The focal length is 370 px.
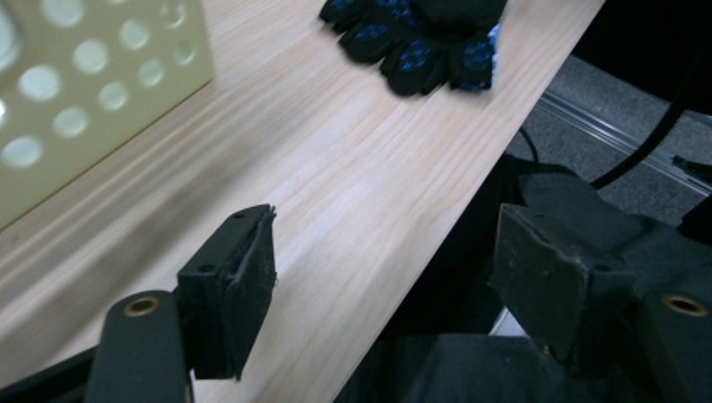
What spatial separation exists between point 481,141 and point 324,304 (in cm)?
9.8

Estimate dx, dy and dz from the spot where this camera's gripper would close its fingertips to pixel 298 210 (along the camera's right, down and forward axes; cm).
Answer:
(-3.0, -0.4, 1.7)

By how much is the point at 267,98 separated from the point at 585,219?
0.737ft

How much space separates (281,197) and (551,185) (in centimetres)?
20.7

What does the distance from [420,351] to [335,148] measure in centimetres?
11.8

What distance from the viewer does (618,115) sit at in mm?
1208

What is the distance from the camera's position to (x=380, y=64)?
17.7cm

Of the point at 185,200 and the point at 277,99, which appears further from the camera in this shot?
the point at 277,99

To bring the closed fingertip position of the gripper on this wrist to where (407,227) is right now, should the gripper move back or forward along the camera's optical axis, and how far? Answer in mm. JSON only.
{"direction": "forward", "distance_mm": 19}

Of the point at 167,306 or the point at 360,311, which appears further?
the point at 360,311

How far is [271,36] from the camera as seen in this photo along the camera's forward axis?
17.8 cm

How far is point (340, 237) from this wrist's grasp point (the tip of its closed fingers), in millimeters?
21

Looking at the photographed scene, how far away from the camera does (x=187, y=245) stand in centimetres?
11.9

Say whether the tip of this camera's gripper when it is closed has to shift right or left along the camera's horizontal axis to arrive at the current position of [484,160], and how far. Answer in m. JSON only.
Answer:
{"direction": "right", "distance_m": 0.045}

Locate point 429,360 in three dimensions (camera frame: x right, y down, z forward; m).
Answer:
(0.038, 0.083, 0.190)

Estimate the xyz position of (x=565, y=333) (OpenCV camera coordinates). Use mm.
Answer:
(40, 25, 70)

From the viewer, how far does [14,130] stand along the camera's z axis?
97 mm

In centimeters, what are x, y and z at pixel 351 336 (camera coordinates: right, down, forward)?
(-0.1, 4.1, 11.1)

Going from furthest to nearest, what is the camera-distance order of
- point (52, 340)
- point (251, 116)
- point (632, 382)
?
point (251, 116) → point (52, 340) → point (632, 382)

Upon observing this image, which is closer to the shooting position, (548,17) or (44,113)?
(44,113)

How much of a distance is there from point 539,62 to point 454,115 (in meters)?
0.071

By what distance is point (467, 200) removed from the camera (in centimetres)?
14.2

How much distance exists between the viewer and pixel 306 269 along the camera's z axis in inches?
4.73

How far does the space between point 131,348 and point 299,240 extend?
73 mm

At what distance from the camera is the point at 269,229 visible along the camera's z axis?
0.302ft

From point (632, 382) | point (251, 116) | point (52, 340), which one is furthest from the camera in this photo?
point (251, 116)

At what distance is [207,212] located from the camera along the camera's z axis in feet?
0.413
